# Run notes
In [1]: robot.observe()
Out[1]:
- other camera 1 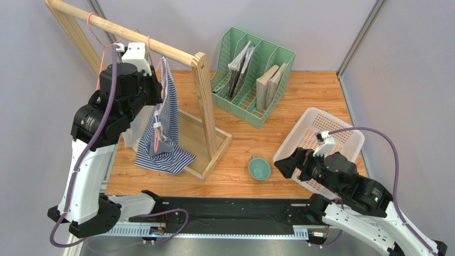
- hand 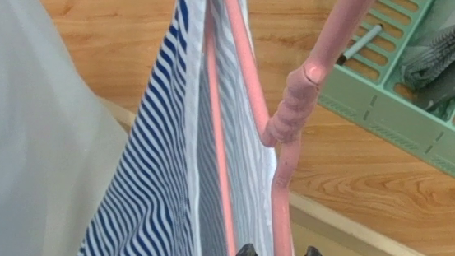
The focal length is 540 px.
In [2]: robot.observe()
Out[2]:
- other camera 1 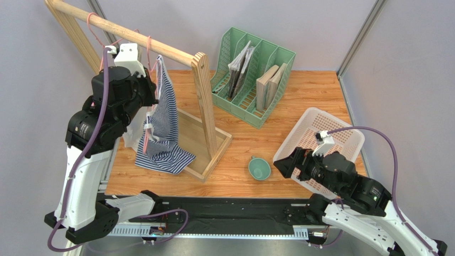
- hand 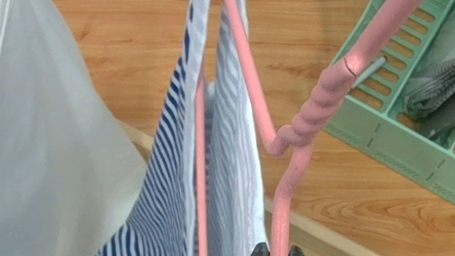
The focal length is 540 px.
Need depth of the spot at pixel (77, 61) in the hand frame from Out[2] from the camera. 440 millimetres.
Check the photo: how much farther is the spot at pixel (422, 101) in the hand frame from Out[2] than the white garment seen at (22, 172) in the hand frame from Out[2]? 212 millimetres.
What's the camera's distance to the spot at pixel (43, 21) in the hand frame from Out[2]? 392 millimetres.
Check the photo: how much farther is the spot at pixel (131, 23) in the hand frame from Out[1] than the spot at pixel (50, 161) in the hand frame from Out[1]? 226 millimetres.
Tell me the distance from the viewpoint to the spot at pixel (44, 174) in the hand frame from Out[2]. 434 millimetres.
